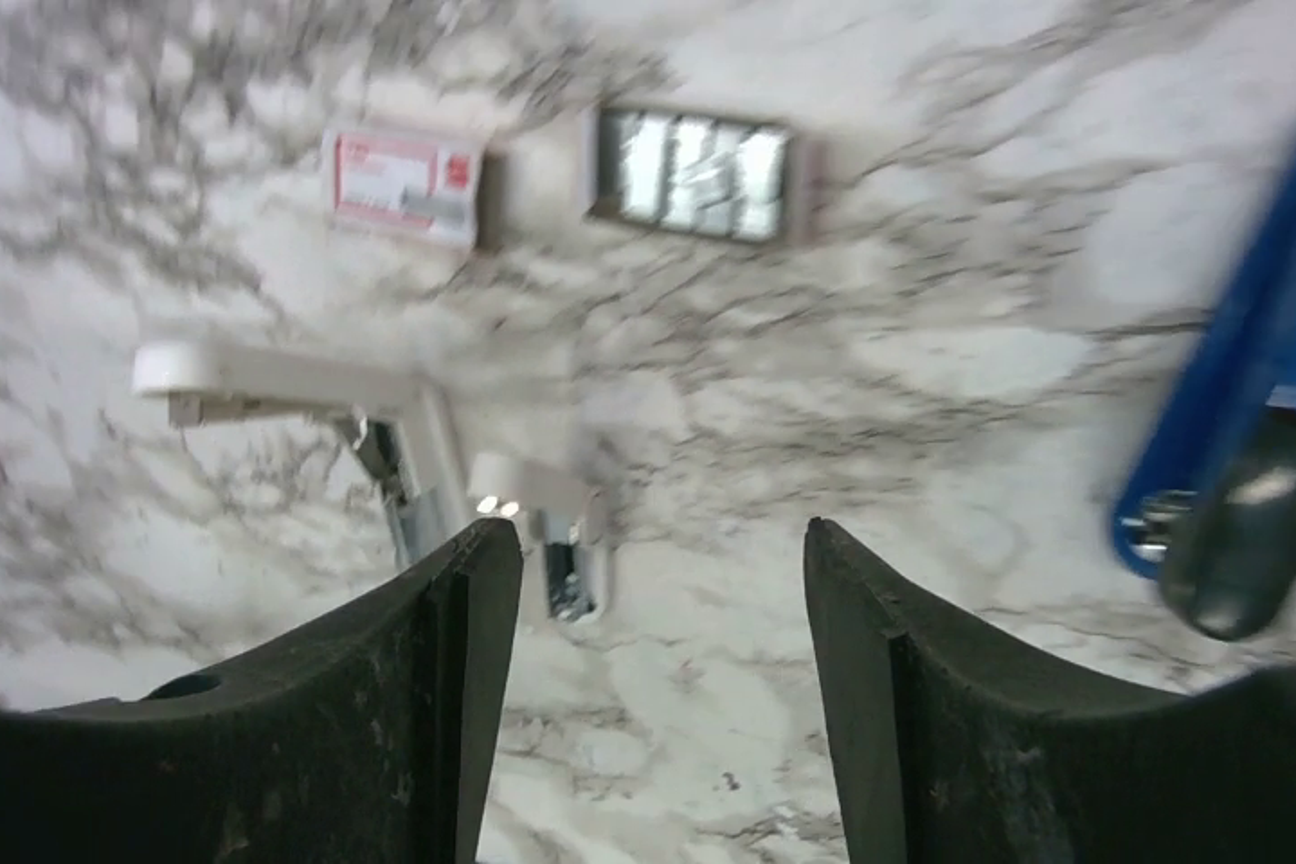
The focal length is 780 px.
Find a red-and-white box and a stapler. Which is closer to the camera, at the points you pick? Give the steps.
Red-and-white box: at (404, 175), depth ≈ 28.8 cm
Stapler: at (1230, 490), depth ≈ 20.3 cm
Comparison: 20.3 < 28.8
Answer: stapler
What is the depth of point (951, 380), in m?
0.267
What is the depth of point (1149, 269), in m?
0.240
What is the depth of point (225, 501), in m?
0.385
